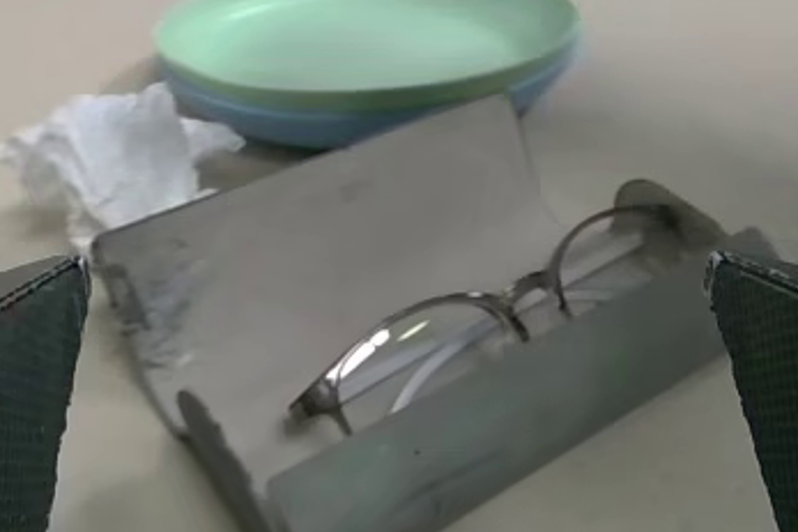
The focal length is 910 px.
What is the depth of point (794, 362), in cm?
8.5
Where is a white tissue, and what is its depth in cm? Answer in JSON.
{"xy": [113, 160], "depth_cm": 27.7}
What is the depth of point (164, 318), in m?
0.246
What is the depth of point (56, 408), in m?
0.090
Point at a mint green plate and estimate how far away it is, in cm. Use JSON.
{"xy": [500, 26], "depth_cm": 42.4}
